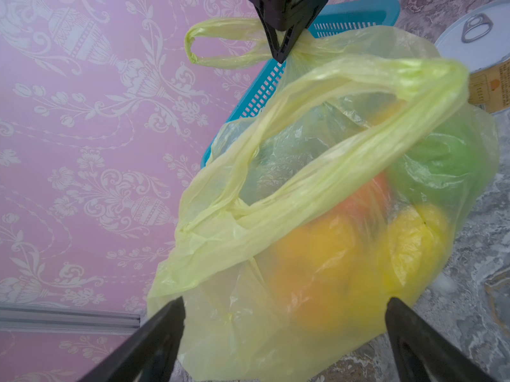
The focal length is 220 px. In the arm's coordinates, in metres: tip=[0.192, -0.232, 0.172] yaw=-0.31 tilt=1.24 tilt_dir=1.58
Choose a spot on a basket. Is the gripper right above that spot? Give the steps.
Basket: pixel (355, 15)
Where the gripper would land: (405, 336)
Offset right in the image ~ 0.080 m, ignoring height (the point only appears left of the landing spot because of the viewpoint)
Offset up in the image ~ 0.321 m
Image right, in the arm's axes = (cos(yaw), sin(yaw)) = (cos(-0.31), sin(-0.31)) = (0.952, -0.305)
Image up, in the arm's axes = (-sin(yaw), cos(yaw)) = (0.305, 0.952)
Move = offset right * image right + offset up * image up = 0.080 * (0.952, -0.305) + 0.321 * (0.305, 0.952) = (0.174, 0.281) m
Goal = tip + move = (0.192, -0.232) + (0.174, 0.281) = (0.366, 0.049) m
Distance to move = sqrt(0.174**2 + 0.281**2) = 0.331 m
Lined up (within 0.02 m)? 0.331 >= 0.02, so no
